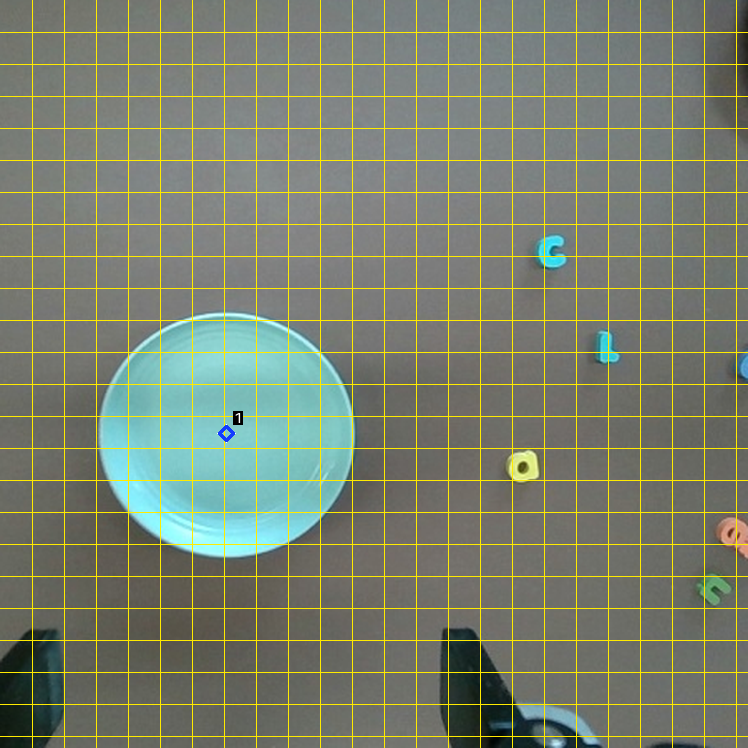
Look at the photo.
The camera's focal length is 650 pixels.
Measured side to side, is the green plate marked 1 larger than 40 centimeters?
no
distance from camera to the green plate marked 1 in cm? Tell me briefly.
Approximately 52.0 centimeters.
